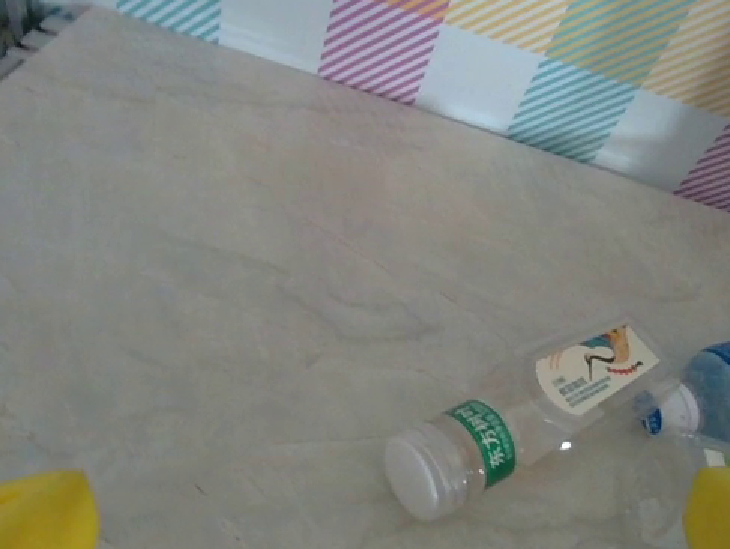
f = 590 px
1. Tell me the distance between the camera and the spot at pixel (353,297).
Approximately 0.359 m.
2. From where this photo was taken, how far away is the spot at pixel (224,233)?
0.367 m, roughly.
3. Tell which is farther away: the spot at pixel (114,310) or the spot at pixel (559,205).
My answer is the spot at pixel (559,205).
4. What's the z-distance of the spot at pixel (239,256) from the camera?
Maybe 0.358 m.
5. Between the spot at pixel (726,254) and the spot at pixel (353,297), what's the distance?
They're about 0.345 m apart.
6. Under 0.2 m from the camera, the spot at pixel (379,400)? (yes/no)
no
